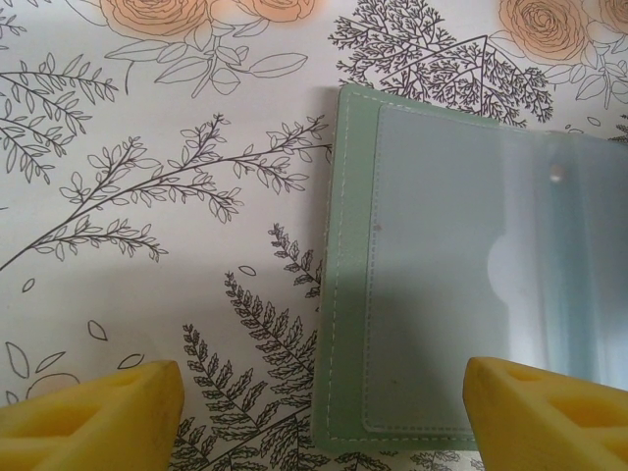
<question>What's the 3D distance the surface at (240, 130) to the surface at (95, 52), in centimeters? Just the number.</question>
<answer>5</answer>
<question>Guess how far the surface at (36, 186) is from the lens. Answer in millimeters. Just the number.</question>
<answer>108</answer>
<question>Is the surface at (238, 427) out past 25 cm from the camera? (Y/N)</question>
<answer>N.</answer>
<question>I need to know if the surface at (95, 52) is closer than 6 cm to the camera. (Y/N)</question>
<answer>N.</answer>
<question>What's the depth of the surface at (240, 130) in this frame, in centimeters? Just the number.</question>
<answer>12</answer>
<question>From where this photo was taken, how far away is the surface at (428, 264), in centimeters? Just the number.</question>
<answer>11</answer>
